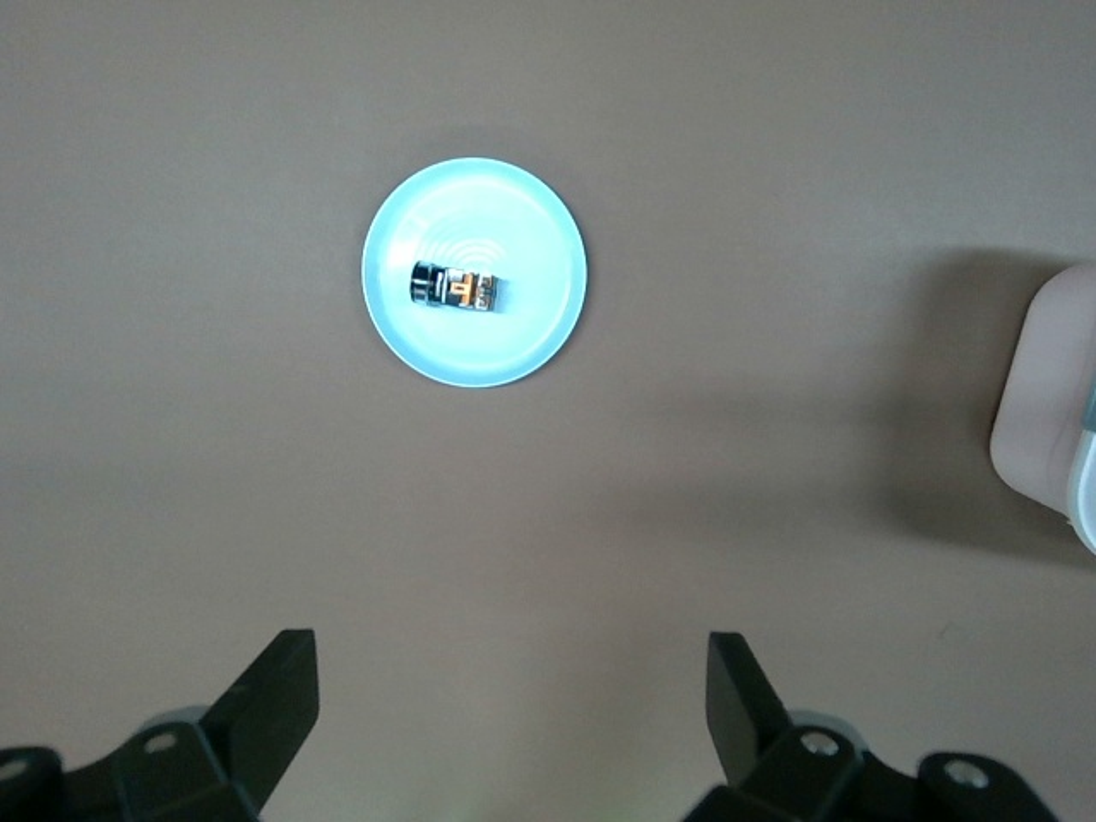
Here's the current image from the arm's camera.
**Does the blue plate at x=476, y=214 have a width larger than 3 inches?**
Yep

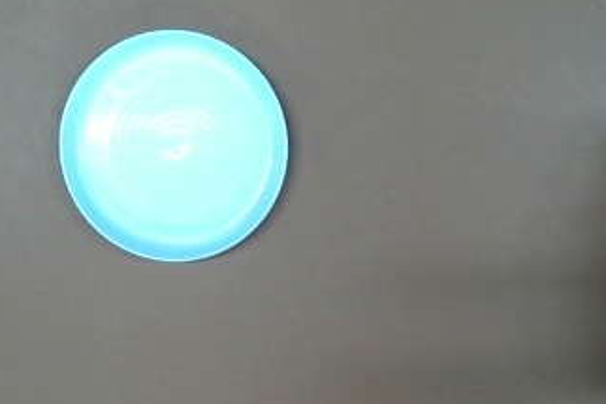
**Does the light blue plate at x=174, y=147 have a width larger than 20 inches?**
Nope

